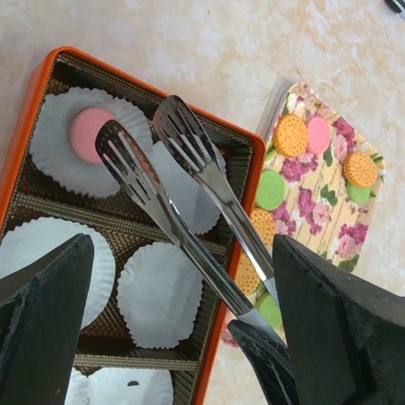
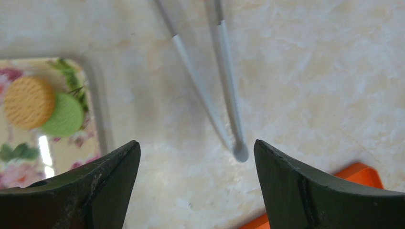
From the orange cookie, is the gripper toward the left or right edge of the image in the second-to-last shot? left
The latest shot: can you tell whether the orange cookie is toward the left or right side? left
